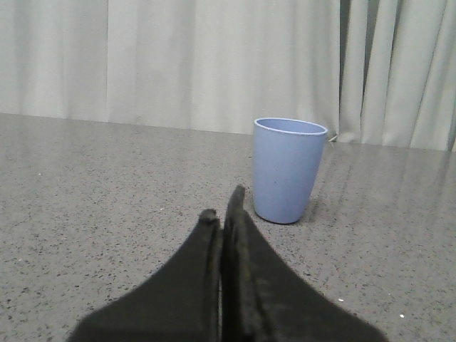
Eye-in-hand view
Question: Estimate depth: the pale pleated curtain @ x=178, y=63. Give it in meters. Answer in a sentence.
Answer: The depth of the pale pleated curtain @ x=178, y=63 is 0.746 m.

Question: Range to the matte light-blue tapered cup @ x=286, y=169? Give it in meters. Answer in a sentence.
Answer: Looking through the camera, the matte light-blue tapered cup @ x=286, y=169 is about 0.355 m away.

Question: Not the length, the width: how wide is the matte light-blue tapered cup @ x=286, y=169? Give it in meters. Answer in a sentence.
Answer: The width of the matte light-blue tapered cup @ x=286, y=169 is 0.068 m.

